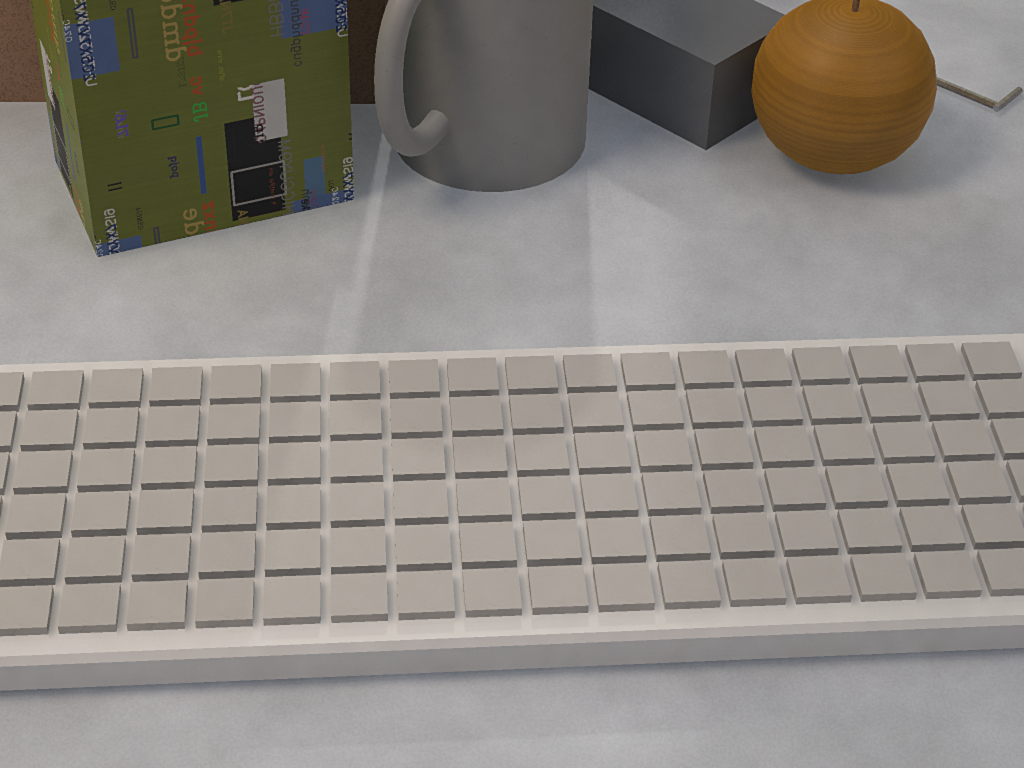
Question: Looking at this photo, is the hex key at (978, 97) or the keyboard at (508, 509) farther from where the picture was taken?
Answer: hex key

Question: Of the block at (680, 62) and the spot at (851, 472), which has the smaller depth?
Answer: spot at (851, 472)

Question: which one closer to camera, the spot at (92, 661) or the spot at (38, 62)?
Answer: spot at (92, 661)

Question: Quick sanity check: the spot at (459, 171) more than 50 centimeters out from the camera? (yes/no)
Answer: yes

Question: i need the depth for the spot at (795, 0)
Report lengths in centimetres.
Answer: 85.6

